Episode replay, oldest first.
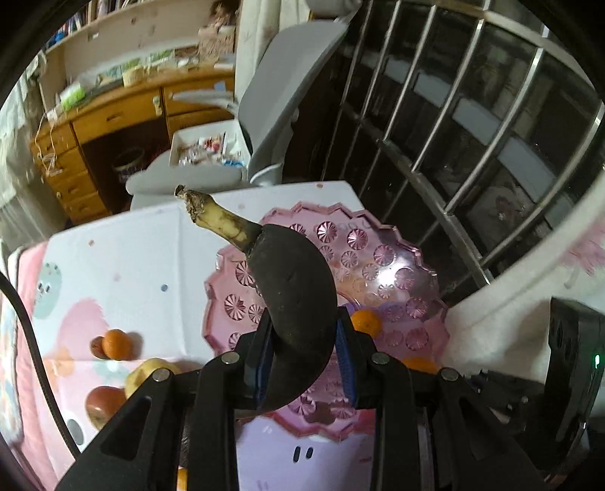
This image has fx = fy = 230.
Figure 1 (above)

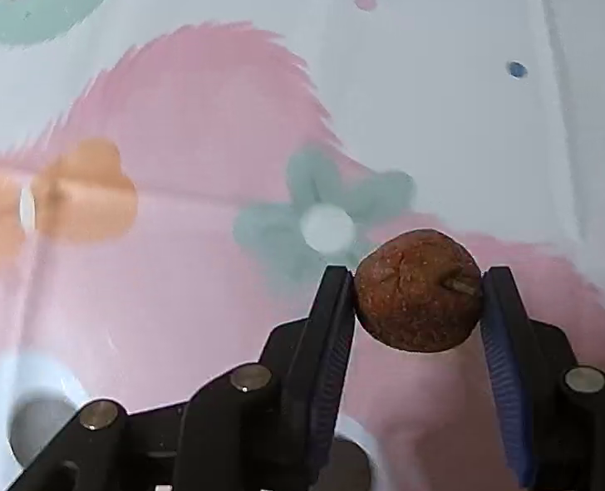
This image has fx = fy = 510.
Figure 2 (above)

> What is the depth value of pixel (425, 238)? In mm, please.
116
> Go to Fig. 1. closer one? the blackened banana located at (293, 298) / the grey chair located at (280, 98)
blackened banana
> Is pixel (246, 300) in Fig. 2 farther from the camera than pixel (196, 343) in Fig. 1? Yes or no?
No
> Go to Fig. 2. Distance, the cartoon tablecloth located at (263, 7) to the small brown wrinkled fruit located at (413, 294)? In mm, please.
201
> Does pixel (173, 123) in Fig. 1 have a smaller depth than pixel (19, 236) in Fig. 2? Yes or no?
No
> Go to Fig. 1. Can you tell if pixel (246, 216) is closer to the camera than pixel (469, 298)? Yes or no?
No
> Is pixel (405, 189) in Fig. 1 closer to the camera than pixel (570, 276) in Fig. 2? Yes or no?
No
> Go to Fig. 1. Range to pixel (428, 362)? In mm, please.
208
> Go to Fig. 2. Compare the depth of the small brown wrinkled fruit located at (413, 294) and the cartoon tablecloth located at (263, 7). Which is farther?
cartoon tablecloth
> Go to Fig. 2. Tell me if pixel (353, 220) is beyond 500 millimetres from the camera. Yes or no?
No
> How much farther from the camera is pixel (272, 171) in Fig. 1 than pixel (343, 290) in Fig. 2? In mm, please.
410
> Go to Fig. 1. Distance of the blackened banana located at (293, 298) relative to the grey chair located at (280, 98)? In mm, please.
462
